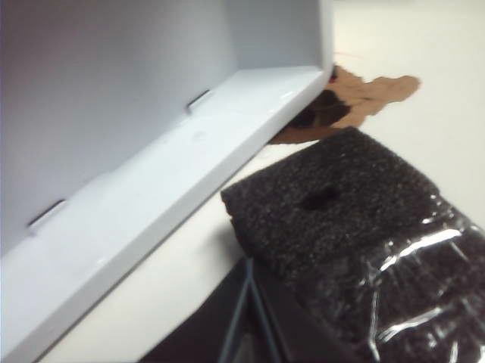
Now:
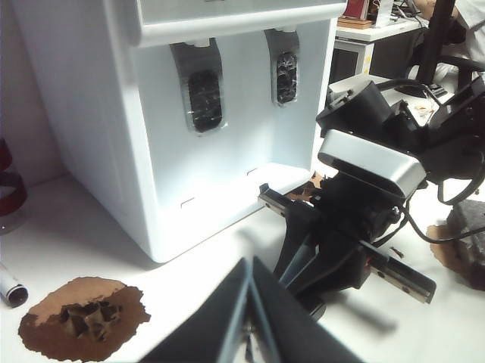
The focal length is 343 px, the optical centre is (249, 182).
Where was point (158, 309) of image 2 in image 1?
out of view
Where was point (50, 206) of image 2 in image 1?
out of view
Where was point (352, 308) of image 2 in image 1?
out of view
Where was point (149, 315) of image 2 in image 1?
out of view
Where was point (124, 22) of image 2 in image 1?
out of view
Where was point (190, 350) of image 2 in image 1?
on the gripper
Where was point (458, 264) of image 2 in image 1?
out of view
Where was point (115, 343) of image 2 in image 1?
out of view
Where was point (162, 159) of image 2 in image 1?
out of view
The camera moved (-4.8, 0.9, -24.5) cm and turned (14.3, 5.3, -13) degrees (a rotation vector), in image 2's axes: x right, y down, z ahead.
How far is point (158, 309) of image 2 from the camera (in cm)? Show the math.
Match in image 1: out of view, so can't triangulate
Depth ≈ 30.7 cm
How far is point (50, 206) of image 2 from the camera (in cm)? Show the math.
Match in image 1: out of view, so can't triangulate
Depth ≈ 44.7 cm
